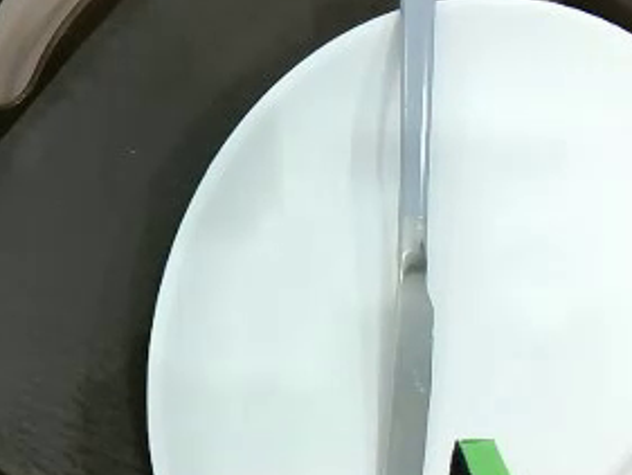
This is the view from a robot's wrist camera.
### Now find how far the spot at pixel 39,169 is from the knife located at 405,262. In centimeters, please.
Around 11.5 cm.

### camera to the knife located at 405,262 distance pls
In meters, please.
Around 0.249 m.

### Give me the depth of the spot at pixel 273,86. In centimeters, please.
Around 25.9 cm.

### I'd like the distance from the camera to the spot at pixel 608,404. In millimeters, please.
Around 267 mm.

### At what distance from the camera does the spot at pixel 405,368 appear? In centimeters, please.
Around 24.7 cm.

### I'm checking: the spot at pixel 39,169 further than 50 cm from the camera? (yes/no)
No.

